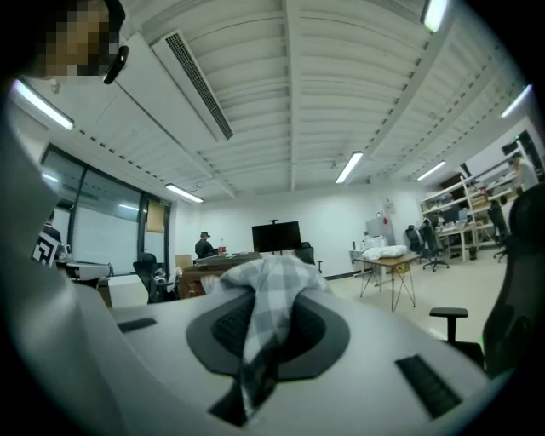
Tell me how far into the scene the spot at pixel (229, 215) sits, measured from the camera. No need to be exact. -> Roughly 395 centimetres
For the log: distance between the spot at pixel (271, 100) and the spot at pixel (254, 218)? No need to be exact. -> Roughly 300 centimetres
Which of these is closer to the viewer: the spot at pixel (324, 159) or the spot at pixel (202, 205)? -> The spot at pixel (324, 159)
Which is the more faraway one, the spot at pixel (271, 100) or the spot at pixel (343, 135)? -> The spot at pixel (343, 135)
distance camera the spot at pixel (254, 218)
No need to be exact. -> Roughly 384 centimetres
